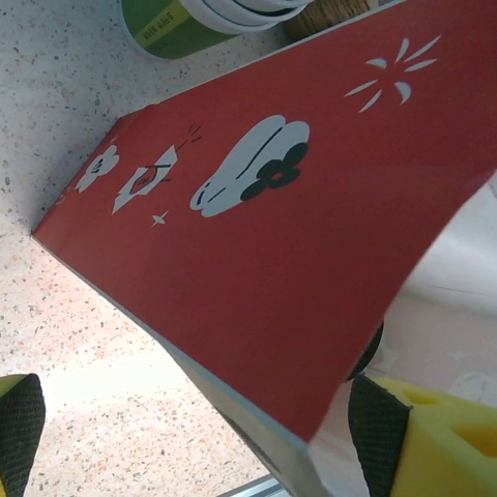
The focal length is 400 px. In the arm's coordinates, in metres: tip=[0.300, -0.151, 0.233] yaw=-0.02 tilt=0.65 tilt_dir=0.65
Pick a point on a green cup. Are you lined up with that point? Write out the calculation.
Green cup: at (166, 27)
Where the gripper would land if lowered straight down: (38, 272)
Gap right in the image ≈ 0.070 m
Gap up in the image ≈ 0.156 m
Image right, in the arm's axes = (cos(yaw), sin(yaw)) = (cos(-0.02), sin(-0.02)) = (1.000, -0.020)
Image up, in the arm's axes = (-sin(yaw), cos(yaw)) = (0.020, 1.000)
Move = gap right · image right + gap up · image up = 0.070 · (1.000, -0.020) + 0.156 · (0.020, 1.000) = (0.073, 0.155) m
Goal = tip + move = (0.300, -0.151) + (0.073, 0.155) = (0.373, 0.004) m
Length of the move = √(0.073² + 0.155²) = 0.171 m
Lined up (within 0.02 m)? 0.171 ≥ 0.02, so no
